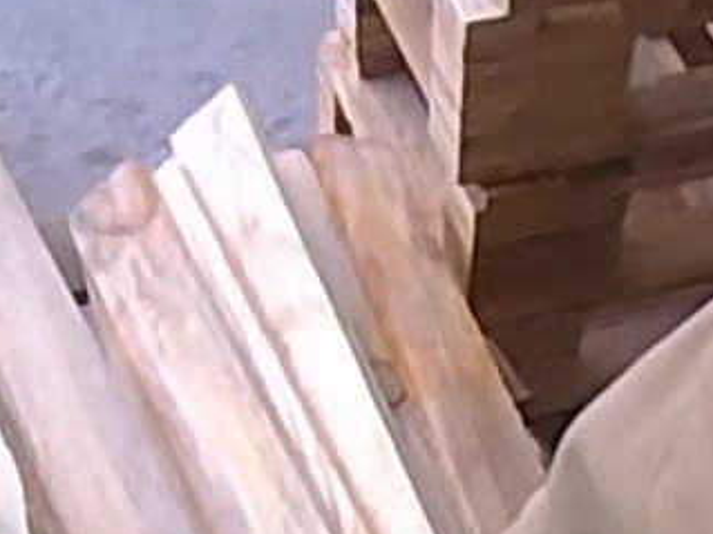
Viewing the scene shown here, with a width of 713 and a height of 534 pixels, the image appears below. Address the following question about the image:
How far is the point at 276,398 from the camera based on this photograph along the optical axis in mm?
926

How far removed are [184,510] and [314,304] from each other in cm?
14.6

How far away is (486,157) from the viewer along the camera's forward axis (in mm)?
1016

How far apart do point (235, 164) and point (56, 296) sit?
14.0cm

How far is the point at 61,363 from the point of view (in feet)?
3.124

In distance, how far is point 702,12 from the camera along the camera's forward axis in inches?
38.86

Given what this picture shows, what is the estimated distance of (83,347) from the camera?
0.969 m

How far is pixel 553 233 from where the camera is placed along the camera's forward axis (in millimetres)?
1077

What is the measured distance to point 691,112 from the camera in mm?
1063

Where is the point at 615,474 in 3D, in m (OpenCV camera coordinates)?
(0.057, 0.046, 0.349)

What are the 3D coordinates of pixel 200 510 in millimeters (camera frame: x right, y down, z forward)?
(-85, 134, 898)

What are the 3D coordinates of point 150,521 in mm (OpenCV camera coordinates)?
(-109, 136, 870)

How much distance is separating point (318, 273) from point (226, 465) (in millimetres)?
129

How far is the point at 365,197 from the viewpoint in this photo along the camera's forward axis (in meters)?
1.068

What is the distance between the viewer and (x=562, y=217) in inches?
42.17

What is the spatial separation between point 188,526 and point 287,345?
0.475 ft
